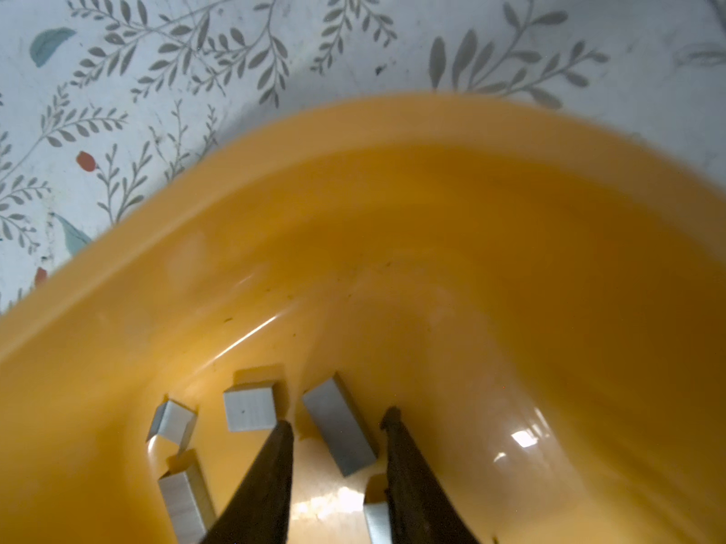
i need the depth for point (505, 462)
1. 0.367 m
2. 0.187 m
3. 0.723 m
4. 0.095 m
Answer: 4
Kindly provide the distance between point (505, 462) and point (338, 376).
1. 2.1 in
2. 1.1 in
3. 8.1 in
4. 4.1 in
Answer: 1
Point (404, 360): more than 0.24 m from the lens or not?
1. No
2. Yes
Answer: 1
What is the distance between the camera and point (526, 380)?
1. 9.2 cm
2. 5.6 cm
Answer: 1
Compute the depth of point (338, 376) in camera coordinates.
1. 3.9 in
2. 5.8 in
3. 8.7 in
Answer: 1
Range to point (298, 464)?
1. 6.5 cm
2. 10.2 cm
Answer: 2
